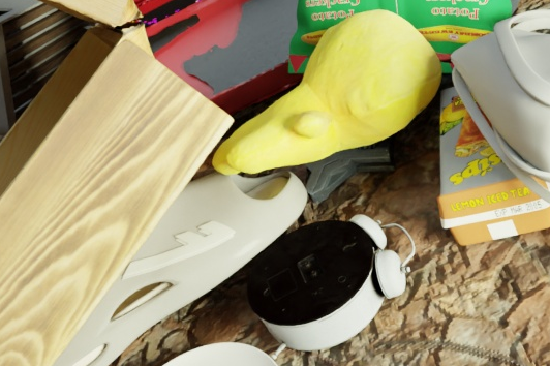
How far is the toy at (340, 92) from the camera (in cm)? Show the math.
Opposite edges: (225, 174), (389, 10)
Real size ≈ 17.8 cm
Apparent size = √((389 − 225)² + (174 − 10)²) = 232 px
Focal length ≈ 950 px
Distance = focal length × real size ÷ apparent size = 950 × 17.8 ÷ 232 = 72.9 cm
